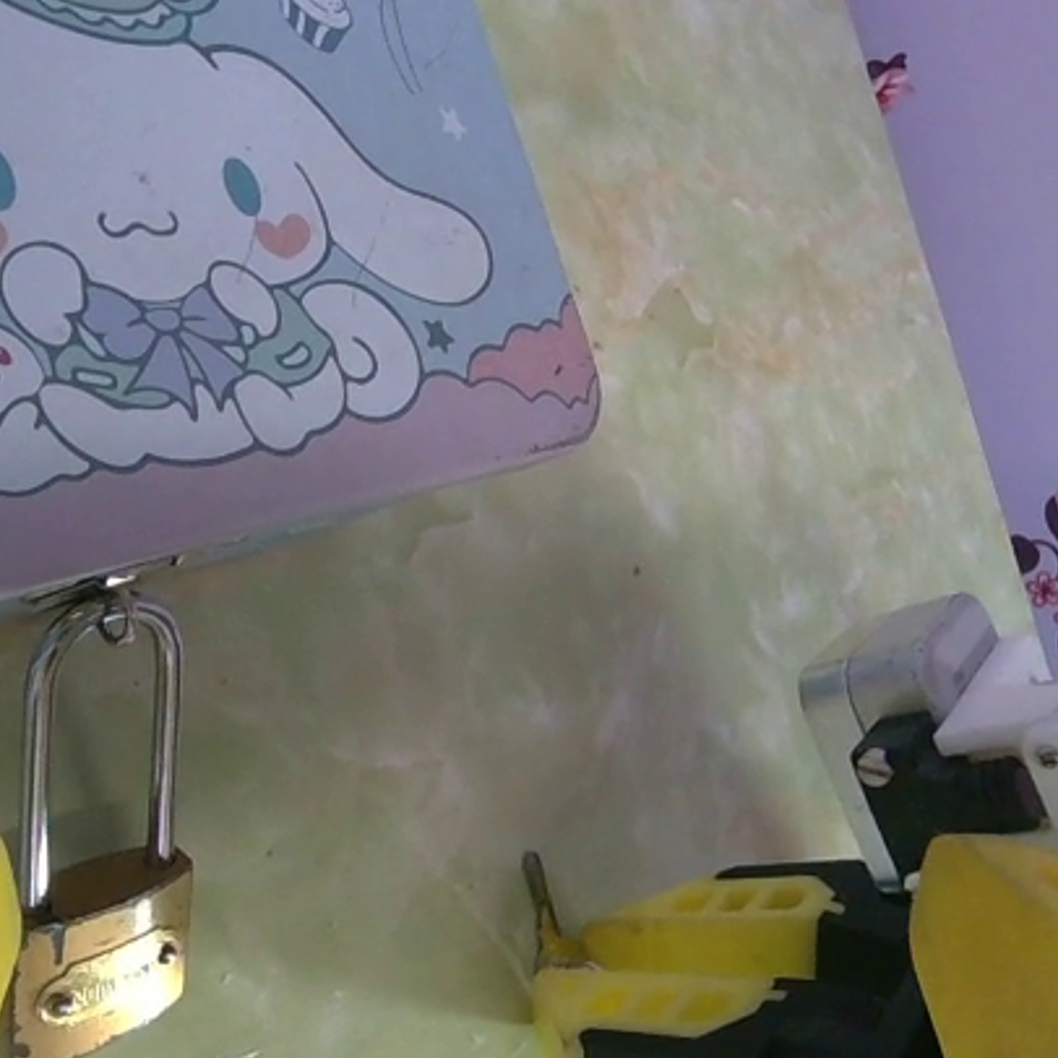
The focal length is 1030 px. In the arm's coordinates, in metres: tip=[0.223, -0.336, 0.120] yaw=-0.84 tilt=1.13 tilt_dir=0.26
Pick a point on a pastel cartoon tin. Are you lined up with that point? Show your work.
Pastel cartoon tin: pixel (87, 217)
Spot straight below the gripper: (57, 866)
Error right in the picture ≈ -0.035 m, after correcting for the viewing angle (in raw pixels, the point is right of the landing spot)
Error up in the picture ≈ 0.067 m
Picture right, in the arm's axes = (cos(yaw), sin(yaw)) = (cos(-0.84), sin(-0.84)) = (0.667, -0.745)
Picture up, in the arm's axes = (-sin(yaw), cos(yaw)) = (0.745, 0.667)
Move = error right × picture right + error up × picture up = -0.035 × (0.667, -0.745) + 0.067 × (0.745, 0.667) = (0.027, 0.071) m
Goal = tip + move = (0.223, -0.336) + (0.027, 0.071) = (0.250, -0.265) m
Distance to move = √(0.027² + 0.071²) = 0.076 m
Lined up (within 0.02 m)? 0.076 ≥ 0.02, so no
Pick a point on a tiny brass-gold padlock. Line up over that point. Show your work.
Tiny brass-gold padlock: pixel (95, 952)
Spot straight below the gripper: (57, 866)
Error right in the picture ≈ 0.007 m
Error up in the picture ≈ -0.012 m
Picture right, in the arm's axes = (cos(yaw), sin(yaw)) = (cos(-0.84), sin(-0.84)) = (0.667, -0.745)
Picture up, in the arm's axes = (-sin(yaw), cos(yaw)) = (0.745, 0.667)
Move = error right × picture right + error up × picture up = 0.007 × (0.667, -0.745) + (-0.012) × (0.745, 0.667) = (-0.004, -0.013) m
Goal = tip + move = (0.223, -0.336) + (-0.004, -0.013) = (0.219, -0.349) m
Distance to move = √((-0.004)² + (-0.013)²) = 0.014 m
Lined up to begin with (within 0.02 m)? 0.014 < 0.02, so yes
